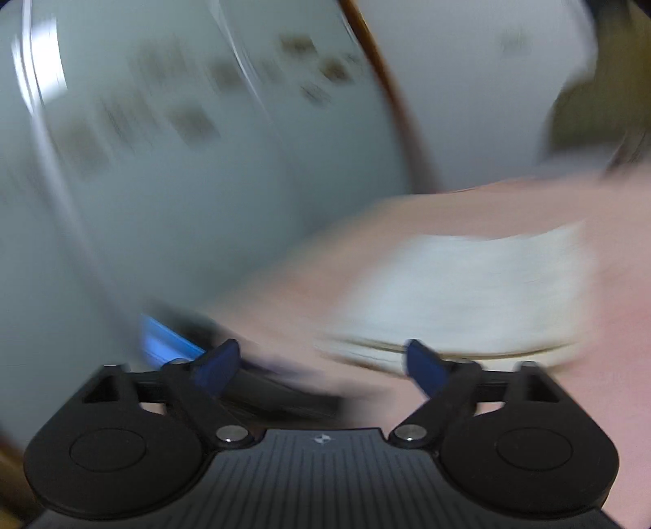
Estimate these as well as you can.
What is the depth separation between the point at [245, 246] and the point at [423, 70], the farther of the two? Use mm. Number only.
263
hey which is further back, the point at [363, 275] or the point at [341, 253]
point at [341, 253]
For this image, determine the depth of the point at [296, 91]. Use mm. Number only.
1124
